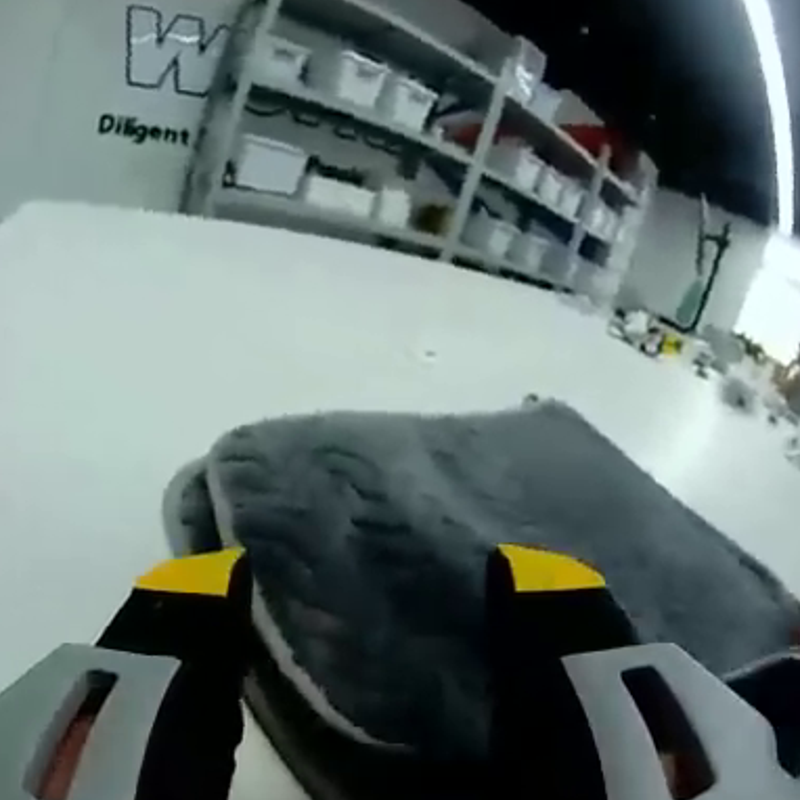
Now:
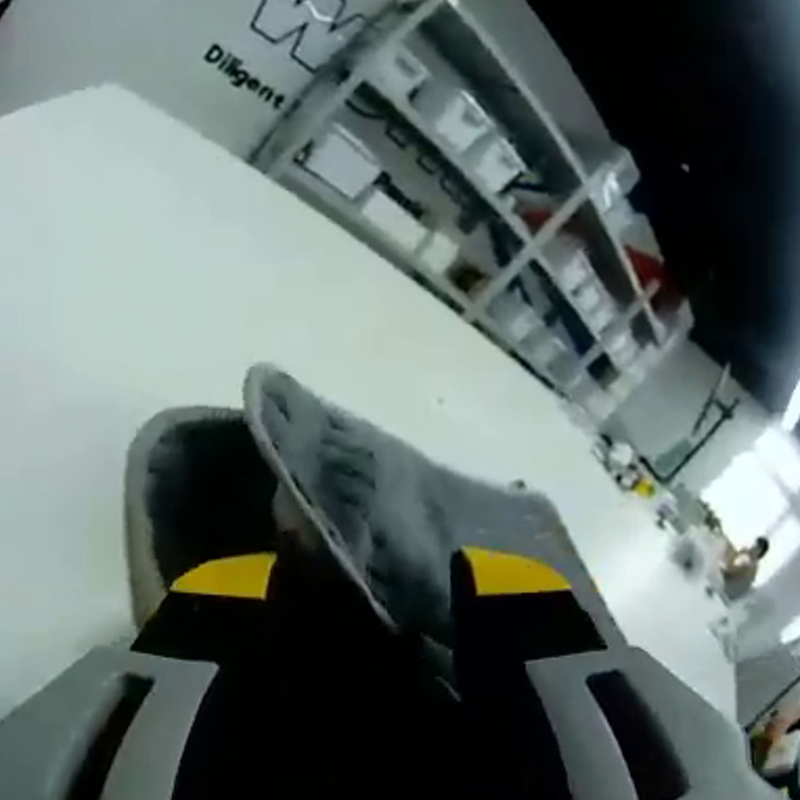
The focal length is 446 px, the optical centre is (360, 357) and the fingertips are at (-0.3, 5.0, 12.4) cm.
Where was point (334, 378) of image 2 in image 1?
[324, 380]
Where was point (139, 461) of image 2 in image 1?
[173, 517]
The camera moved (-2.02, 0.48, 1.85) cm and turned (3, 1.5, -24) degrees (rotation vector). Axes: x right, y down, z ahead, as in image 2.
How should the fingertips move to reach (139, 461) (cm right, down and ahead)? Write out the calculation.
Same point in image 1: (173, 517)
Lens distortion: too large to triangulate
Depth by eye ~ 14.1 cm
Right of the camera ~ -7.8 cm
Down from the camera ~ 3.7 cm
From the fingertips = (right, down, depth) - fingertips = (-7.8, 3.7, 14.1) - (-0.3, 5.0, 12.4) = (-7.5, -1.3, 1.7) cm
Is that point where the fingertips would close? no
